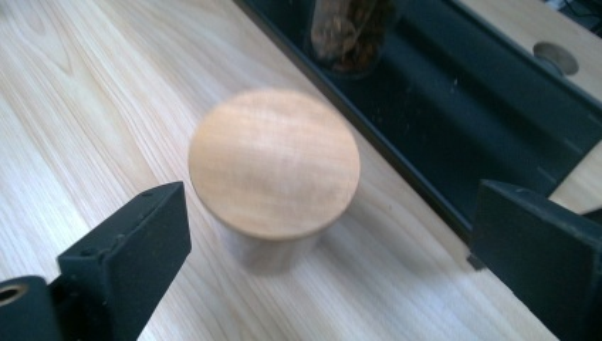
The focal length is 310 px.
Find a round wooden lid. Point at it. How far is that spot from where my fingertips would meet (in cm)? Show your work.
Where the fingertips would meet: at (325, 188), depth ≈ 11.2 cm
Round wooden lid: at (274, 155), depth ≈ 12.1 cm
Forward = object depth − fingertip depth = 12.1 − 11.2 = 0.9 cm
Right of the fingertips ≈ -1.9 cm
Down from the fingertips ≈ -1.2 cm
Distance = √(forward² + right² + down²) = √(0.9² + (-1.9)² + (-1.2)²) = 2.4 cm
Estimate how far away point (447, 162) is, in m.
0.220
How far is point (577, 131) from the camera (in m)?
0.257
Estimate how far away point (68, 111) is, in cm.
21.0
